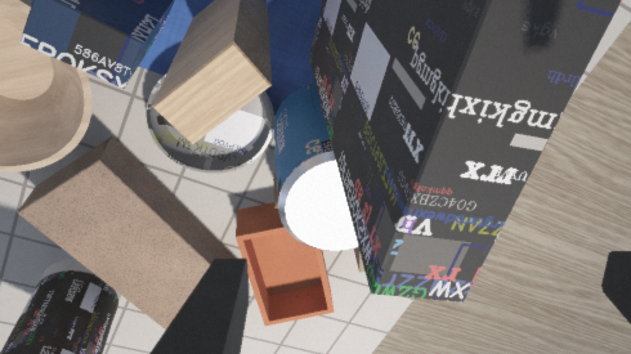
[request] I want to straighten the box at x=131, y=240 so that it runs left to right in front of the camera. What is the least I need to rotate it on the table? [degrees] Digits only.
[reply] 58
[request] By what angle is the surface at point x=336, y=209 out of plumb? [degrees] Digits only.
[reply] 90
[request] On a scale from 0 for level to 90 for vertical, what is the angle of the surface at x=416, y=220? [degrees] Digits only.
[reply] 0
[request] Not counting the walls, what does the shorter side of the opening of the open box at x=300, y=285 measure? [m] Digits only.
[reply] 0.054
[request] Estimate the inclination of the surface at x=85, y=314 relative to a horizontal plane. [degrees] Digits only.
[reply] 90
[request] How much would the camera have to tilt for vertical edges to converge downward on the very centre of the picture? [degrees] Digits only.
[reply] 34
